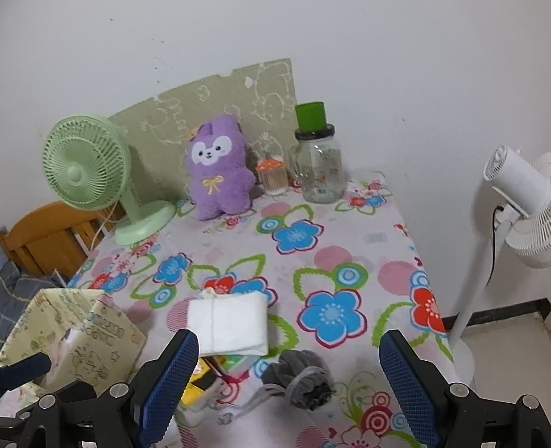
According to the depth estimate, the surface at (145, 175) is sixty-nine centimetres from the camera.
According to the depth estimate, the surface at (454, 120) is fifty-one centimetres from the camera.
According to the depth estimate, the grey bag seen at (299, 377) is twenty-one centimetres from the camera.
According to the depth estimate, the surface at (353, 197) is fifty-two centimetres from the camera.
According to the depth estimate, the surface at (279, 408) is twenty-two centimetres from the camera.
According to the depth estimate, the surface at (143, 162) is sixty-seven centimetres from the camera.
